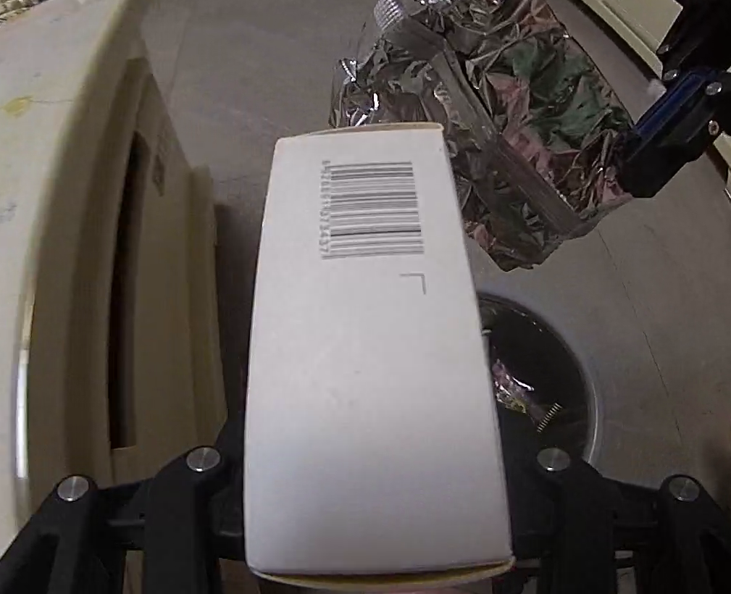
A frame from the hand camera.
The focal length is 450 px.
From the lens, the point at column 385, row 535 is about 58 millimeters away.
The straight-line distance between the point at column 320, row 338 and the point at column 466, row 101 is 93 millimeters.
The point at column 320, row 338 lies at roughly 73 millimeters from the camera.
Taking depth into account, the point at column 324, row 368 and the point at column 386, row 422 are 13 millimeters apart.
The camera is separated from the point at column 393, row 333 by 73 millimeters.
